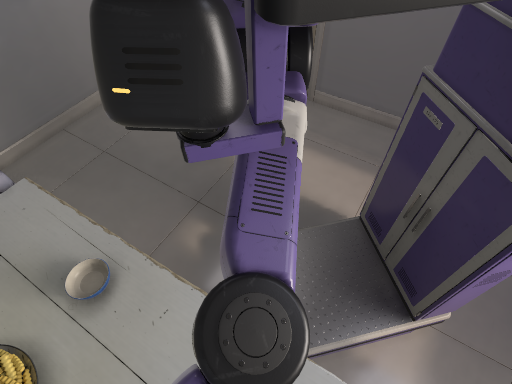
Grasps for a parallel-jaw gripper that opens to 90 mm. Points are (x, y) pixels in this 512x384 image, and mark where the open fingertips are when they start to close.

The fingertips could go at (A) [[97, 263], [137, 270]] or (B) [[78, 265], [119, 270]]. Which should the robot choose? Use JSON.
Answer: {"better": "B", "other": "finger_hits_object"}

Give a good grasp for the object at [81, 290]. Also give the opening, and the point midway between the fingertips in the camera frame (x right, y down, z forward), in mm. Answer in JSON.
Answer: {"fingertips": [[74, 305], [118, 276]], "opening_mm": 90, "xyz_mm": [-317, 197, 612]}

